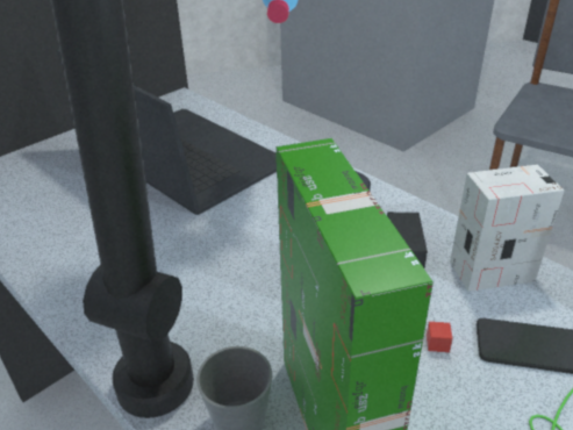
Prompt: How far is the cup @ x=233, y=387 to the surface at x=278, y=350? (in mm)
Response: 96 mm

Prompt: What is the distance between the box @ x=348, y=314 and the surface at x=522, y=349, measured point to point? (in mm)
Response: 431 mm

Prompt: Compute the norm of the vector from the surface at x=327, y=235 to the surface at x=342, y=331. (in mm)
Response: 72 mm

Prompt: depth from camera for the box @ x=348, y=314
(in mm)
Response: 397 mm

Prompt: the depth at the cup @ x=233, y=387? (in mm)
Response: 668 mm

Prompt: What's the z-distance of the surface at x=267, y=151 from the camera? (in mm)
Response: 1134 mm

